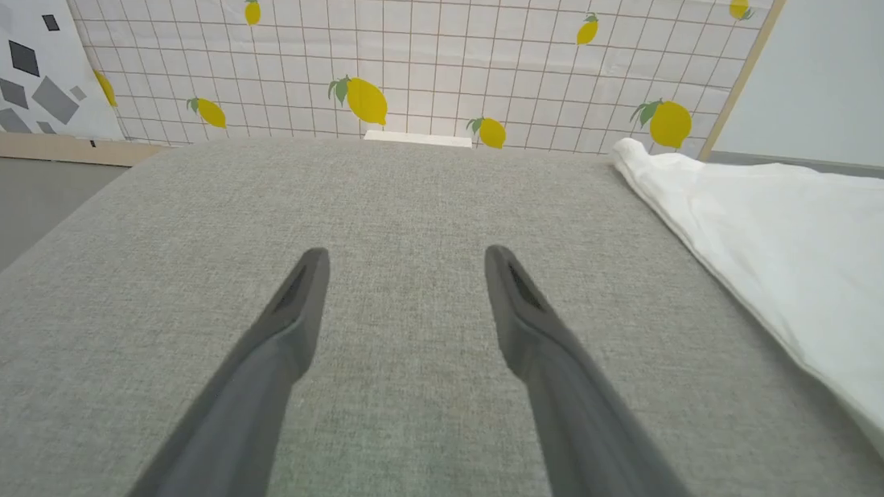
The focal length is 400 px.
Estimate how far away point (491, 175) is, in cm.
28.0
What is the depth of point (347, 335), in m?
0.169
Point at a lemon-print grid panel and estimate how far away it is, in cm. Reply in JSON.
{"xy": [400, 45], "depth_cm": 72.7}
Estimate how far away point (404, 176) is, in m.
0.280
